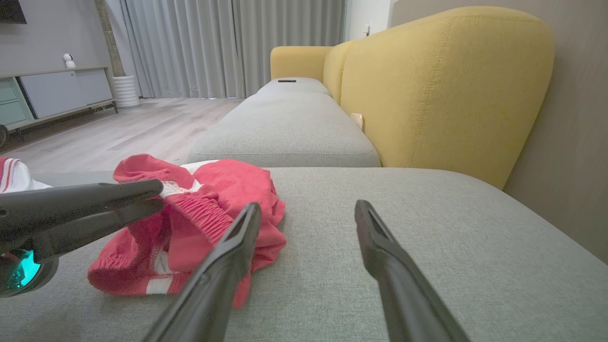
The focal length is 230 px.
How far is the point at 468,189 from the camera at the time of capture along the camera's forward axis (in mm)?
396

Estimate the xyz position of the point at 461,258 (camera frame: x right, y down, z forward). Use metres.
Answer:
(0.168, 0.073, 0.246)

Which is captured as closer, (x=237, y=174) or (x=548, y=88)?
(x=237, y=174)

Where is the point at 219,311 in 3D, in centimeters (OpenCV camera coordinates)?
(-2.4, 3.4, 6.6)

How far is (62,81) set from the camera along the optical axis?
1961 millimetres

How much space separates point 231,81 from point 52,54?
6.592 feet

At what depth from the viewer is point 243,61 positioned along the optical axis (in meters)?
3.45

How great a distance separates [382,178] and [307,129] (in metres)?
0.38

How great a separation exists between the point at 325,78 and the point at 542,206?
2.13 metres

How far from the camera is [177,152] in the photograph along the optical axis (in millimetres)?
1586

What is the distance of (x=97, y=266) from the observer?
0.599 feet

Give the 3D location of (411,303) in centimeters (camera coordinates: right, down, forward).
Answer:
(2.8, 3.0, 6.1)

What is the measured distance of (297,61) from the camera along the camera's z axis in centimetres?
264.6

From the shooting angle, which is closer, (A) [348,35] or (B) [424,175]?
(B) [424,175]

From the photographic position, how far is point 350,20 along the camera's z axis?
2808 millimetres

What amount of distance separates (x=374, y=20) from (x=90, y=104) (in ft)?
9.25

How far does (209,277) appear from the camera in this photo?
0.226 feet

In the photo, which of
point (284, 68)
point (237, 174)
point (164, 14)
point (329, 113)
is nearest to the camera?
point (237, 174)

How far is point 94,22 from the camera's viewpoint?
2683mm

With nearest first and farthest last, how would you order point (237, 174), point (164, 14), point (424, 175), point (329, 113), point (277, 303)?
point (277, 303), point (237, 174), point (424, 175), point (329, 113), point (164, 14)

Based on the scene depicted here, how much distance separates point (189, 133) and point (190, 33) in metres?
2.25

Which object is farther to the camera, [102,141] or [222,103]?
[222,103]

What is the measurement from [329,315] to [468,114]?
0.55m
